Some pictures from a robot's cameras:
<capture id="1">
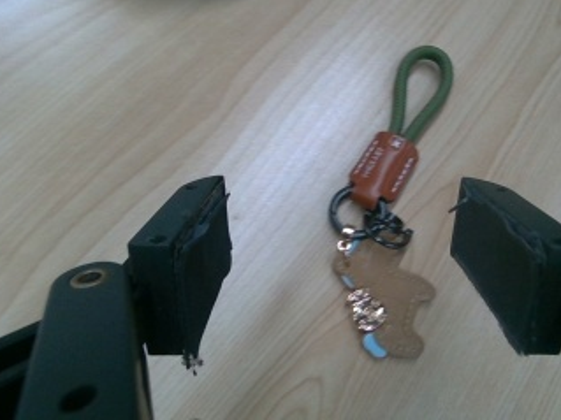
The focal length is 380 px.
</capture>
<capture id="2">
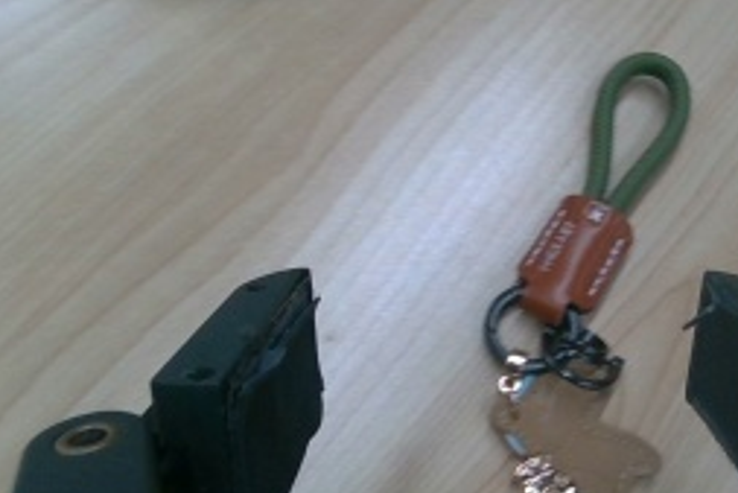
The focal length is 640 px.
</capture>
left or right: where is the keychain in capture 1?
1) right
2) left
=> 1) right
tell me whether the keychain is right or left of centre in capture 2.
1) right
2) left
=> 1) right
